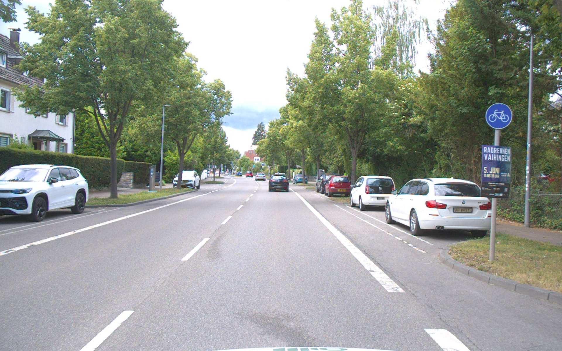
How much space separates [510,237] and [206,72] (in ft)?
101

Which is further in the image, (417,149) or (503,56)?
(417,149)

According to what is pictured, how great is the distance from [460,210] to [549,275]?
491 cm

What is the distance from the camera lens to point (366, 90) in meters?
24.0

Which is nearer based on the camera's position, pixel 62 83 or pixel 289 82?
pixel 62 83

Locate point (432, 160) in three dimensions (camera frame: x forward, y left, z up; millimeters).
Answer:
(24846, -7738, 593)

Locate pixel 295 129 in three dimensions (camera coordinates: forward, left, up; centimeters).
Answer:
(4454, -96, 388)

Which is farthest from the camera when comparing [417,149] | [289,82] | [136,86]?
[289,82]

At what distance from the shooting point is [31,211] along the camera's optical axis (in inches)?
545

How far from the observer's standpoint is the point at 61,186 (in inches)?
610

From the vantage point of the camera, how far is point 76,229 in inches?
492

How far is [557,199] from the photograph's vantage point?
13.5m

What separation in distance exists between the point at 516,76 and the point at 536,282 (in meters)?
10.9

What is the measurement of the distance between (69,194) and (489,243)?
13163 millimetres

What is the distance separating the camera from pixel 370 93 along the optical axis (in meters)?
24.2

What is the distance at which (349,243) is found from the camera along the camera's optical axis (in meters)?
10.6

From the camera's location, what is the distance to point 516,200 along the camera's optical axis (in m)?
15.3

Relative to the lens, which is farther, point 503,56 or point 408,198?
point 503,56

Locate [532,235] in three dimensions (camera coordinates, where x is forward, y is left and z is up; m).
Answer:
(11.82, -6.18, -1.49)

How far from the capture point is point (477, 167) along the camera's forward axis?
1880 cm

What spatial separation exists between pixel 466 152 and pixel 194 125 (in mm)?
21477

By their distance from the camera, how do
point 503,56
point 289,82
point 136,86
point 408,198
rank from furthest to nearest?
point 289,82, point 136,86, point 503,56, point 408,198

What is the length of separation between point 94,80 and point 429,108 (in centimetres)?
1415
